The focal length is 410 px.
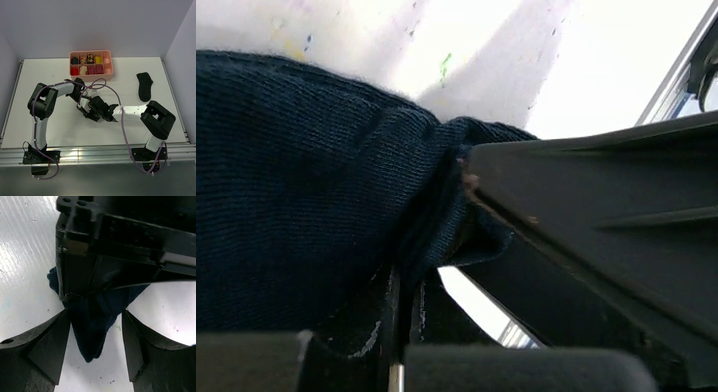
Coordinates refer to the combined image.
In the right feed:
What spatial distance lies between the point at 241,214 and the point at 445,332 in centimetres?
5.2

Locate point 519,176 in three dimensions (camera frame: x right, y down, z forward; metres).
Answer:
(0.015, -0.005, 0.102)

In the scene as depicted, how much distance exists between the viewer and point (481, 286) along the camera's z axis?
0.144 metres

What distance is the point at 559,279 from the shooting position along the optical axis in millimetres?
146

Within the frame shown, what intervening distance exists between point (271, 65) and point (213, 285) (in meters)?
0.052

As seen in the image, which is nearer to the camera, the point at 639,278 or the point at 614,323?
the point at 639,278

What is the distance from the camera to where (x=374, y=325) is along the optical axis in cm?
8.1

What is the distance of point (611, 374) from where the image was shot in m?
0.032

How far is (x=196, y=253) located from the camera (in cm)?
8.2

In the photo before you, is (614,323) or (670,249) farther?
(614,323)

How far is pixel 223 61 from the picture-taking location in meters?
0.075

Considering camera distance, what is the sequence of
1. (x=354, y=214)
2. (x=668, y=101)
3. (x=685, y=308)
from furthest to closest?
(x=668, y=101), (x=354, y=214), (x=685, y=308)

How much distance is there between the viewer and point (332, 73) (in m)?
0.096

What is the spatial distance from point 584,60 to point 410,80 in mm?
115

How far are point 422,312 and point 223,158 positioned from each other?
53 mm

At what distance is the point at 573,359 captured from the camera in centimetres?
3.3

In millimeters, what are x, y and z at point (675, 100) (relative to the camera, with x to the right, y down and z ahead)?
(191, -84, 372)
